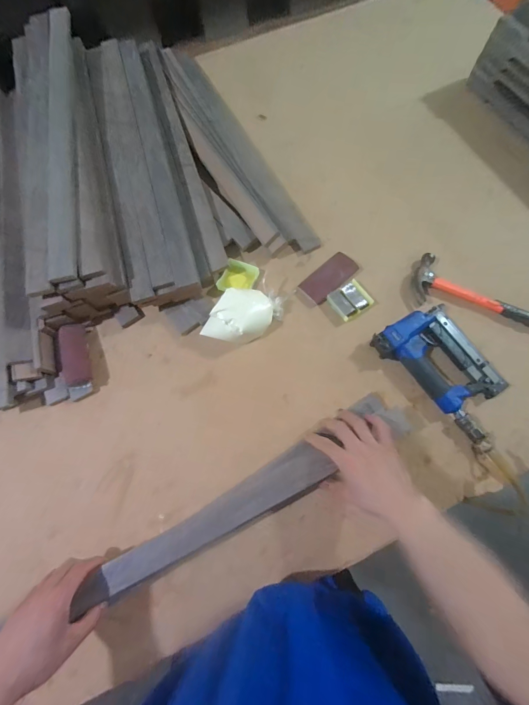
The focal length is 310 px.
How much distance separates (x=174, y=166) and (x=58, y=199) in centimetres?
23.8

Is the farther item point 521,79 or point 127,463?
point 521,79

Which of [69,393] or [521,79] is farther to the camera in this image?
[521,79]

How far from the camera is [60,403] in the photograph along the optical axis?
55.4 centimetres

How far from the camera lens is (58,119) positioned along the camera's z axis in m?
0.598

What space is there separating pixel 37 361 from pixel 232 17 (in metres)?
1.946

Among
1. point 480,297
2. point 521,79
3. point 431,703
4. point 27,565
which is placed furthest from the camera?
point 521,79

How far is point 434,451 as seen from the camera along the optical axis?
1.641ft

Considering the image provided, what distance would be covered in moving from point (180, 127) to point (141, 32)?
1471mm

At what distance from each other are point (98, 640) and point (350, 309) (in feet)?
2.119

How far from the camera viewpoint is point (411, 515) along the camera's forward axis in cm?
38.1

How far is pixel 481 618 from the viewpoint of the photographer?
308mm

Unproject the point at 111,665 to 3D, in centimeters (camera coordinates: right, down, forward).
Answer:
(-21.4, 43.7, 43.2)

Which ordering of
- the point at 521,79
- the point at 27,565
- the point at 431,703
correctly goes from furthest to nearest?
the point at 521,79, the point at 27,565, the point at 431,703

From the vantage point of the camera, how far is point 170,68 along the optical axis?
798 mm

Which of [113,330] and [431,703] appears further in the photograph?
[113,330]

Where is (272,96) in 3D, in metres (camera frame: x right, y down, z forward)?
(0.023, -0.708, 0.855)

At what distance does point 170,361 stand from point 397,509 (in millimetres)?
431

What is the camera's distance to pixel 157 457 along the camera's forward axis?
1.717ft

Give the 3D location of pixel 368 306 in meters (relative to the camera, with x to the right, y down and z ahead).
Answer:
(0.196, -0.088, 0.583)

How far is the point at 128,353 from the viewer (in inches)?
23.20

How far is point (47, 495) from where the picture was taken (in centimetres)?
51.6

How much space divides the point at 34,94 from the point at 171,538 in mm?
889
